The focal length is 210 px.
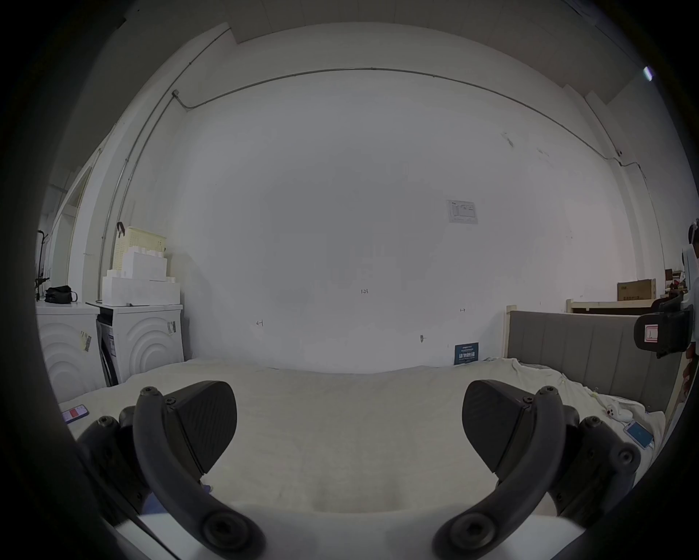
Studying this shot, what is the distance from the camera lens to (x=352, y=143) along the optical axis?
127.1cm

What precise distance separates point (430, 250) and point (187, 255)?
1742mm

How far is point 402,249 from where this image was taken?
1198 mm

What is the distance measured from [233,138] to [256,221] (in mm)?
939

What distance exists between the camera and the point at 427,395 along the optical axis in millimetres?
738

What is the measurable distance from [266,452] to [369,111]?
2.06 meters

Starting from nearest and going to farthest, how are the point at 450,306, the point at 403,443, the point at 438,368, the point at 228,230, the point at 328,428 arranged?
the point at 403,443 → the point at 328,428 → the point at 438,368 → the point at 450,306 → the point at 228,230

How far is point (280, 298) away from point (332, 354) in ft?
1.50

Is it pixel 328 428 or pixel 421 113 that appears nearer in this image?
pixel 328 428

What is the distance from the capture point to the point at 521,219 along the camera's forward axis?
118.1cm

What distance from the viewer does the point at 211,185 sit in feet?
4.27

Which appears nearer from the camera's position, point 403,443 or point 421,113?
point 403,443

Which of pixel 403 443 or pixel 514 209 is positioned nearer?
pixel 403 443

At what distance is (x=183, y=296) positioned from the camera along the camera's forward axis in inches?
48.57

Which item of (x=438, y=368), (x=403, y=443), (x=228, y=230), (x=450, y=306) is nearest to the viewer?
(x=403, y=443)

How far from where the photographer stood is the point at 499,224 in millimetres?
1185

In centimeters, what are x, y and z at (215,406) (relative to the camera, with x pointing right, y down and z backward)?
(-5.4, 5.0, -6.1)

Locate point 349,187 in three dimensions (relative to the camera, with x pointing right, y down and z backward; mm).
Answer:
(-5, -601, -1242)

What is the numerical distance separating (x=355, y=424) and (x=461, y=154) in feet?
5.88

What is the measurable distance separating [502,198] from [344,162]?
1.20m

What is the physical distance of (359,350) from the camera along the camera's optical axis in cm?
115.2

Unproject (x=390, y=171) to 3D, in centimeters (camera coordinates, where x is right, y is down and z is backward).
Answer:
(27.2, -72.7, -124.1)

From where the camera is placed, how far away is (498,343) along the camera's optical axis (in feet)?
3.66
